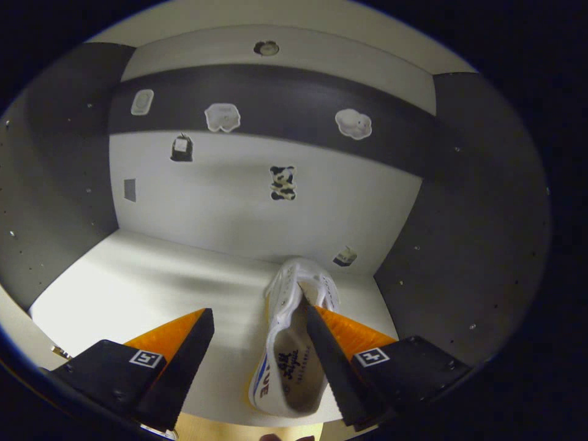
How far does the camera sit from the surface at (366, 159)?
239 mm
How long would a straight line from the shelf at (142, 288) to the back wall at (234, 202) be?
185 mm
Find the distance between the shelf at (142, 288) and the camera.
180 mm
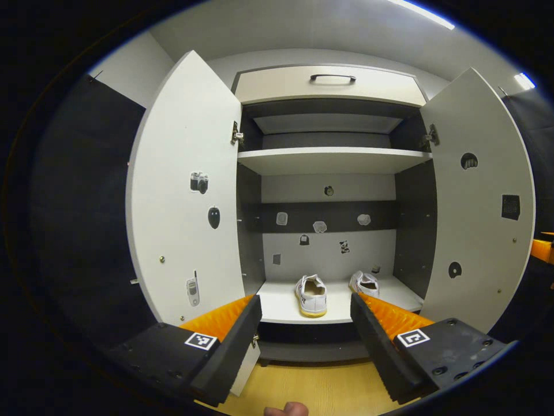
How far does the camera sit from the dark handle at (332, 75)?
347 mm
How long would a straight line from the dark handle at (332, 75) to the surface at (325, 314) be?
705 mm
Find the distance between the surface at (268, 152) and the camera.
414 mm
